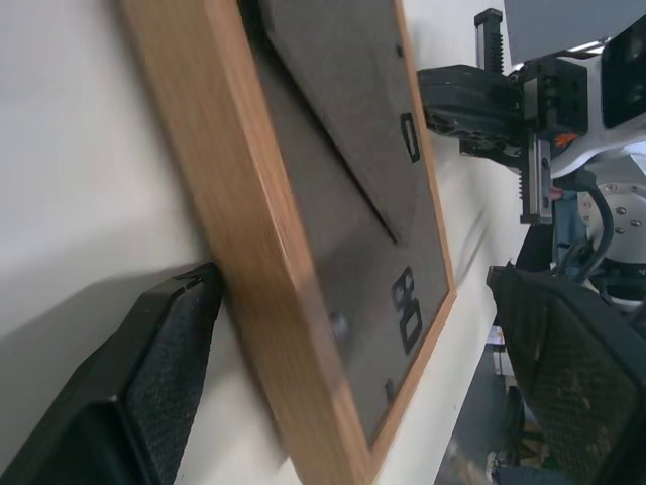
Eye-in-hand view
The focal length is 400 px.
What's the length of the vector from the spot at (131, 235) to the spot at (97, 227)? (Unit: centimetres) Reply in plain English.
It comes to 0.7 centimeters.
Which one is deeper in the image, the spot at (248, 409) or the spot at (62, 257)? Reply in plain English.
The spot at (248, 409) is the more distant one.
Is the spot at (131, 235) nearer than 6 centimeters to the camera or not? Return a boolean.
False
